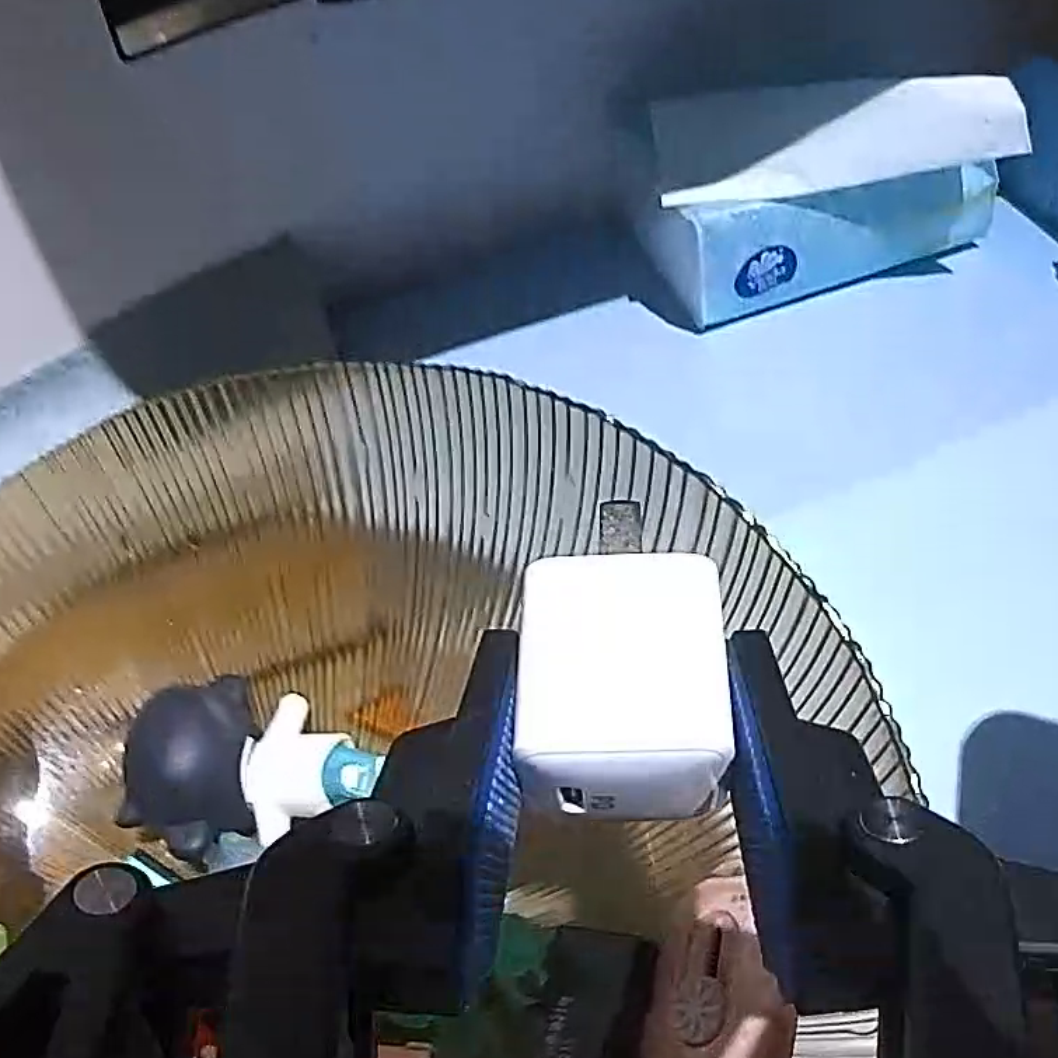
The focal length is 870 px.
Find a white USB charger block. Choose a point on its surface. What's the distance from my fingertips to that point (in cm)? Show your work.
Where the fingertips would meet: pixel (619, 674), depth ~ 12.9 cm
White USB charger block: pixel (622, 729), depth ~ 9.7 cm
Ahead = object depth - fingertip depth = 9.7 - 12.9 = -3.2 cm
Right of the fingertips ~ 0.0 cm
Down from the fingertips ~ -0.2 cm
Total distance = sqrt(ahead**2 + right**2 + down**2) = sqrt((-3.2)**2 + 0.0**2 + (-0.2)**2) = 3.2 cm
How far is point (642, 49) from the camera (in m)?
0.321
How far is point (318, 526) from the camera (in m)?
0.228
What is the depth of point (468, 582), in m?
0.226
